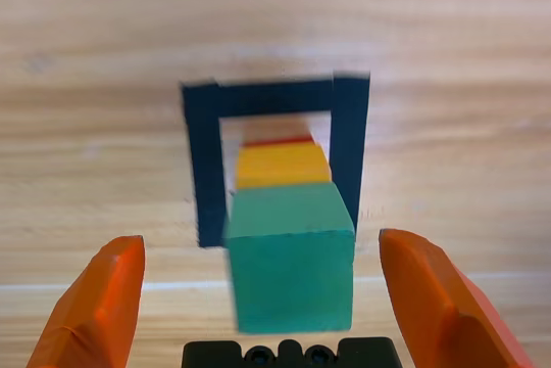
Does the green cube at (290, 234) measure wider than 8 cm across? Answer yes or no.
no
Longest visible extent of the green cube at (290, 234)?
around 5.6 cm
